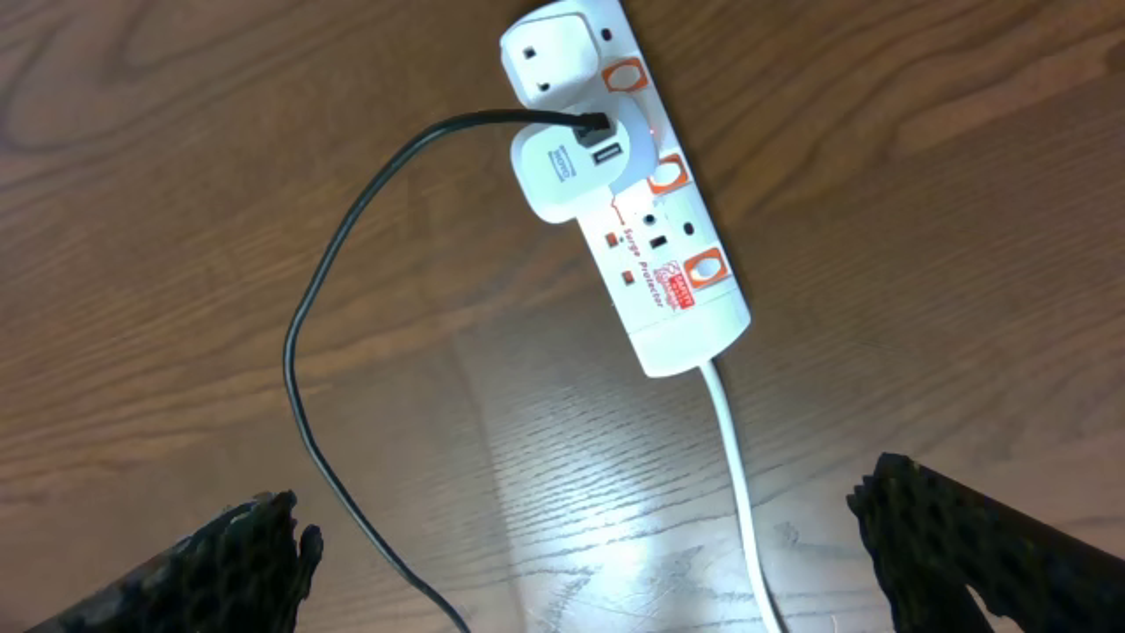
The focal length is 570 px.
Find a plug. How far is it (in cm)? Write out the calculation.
Pixel: (580, 166)
Endpoints: (523, 186), (650, 130)
Apparent size = √((650 − 523)² + (186 − 130)²) = 139 px
Actual size ≈ 6.6 cm
Distance = focal length × actual size / apparent size = 570 × 6.6 / 139 = 27.1 cm
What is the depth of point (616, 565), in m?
0.372
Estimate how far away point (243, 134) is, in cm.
36.3
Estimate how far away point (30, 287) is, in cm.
41.0
